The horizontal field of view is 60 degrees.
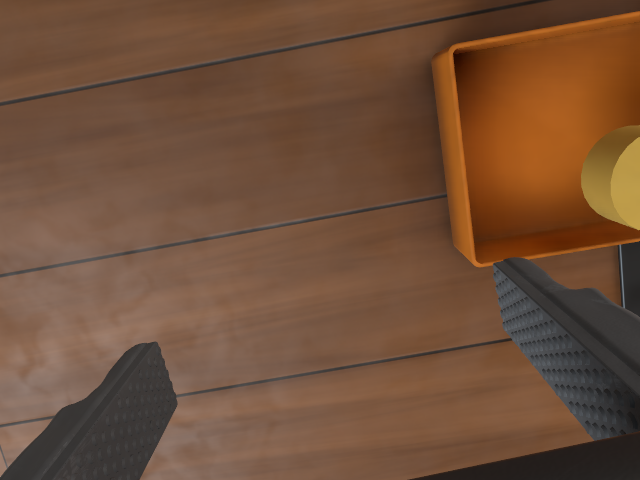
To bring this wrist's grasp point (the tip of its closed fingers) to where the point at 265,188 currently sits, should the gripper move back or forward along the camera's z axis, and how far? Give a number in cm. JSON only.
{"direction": "forward", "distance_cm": 22.1}

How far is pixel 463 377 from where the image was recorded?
1.436 feet

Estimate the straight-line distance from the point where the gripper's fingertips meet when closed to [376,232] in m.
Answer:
0.234

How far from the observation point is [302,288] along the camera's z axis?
1.380ft

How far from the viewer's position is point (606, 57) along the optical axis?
0.382 metres

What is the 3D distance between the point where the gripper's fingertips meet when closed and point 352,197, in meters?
0.232

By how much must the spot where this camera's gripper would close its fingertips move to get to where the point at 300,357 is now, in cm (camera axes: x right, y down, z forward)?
(-1.8, 6.0, 25.0)

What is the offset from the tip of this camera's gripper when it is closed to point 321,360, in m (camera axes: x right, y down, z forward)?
(-0.002, 0.062, 0.251)

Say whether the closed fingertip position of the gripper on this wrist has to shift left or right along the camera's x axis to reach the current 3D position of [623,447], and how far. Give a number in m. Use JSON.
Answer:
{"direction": "right", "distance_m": 0.033}

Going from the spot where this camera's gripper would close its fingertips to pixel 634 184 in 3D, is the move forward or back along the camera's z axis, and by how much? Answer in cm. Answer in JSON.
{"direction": "forward", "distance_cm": 12.8}

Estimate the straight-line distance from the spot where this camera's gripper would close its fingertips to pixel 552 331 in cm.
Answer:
7.5

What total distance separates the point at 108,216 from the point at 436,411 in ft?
0.963

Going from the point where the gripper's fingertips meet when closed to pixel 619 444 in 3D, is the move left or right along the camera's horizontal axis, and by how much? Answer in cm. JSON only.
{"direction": "right", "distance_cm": 3.3}

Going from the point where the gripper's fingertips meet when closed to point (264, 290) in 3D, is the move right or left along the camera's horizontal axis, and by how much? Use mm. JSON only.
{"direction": "left", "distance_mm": 45}

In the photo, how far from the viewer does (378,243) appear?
1.356 ft

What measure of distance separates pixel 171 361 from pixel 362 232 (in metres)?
0.179

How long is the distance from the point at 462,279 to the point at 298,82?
18.8 cm

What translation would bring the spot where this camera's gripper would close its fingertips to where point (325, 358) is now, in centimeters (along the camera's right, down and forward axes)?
(0.1, 6.1, 25.1)

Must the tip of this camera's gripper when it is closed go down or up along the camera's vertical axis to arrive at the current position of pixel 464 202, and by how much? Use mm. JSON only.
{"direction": "up", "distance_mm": 55}

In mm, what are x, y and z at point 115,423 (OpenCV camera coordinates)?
(-53, 47, 144)
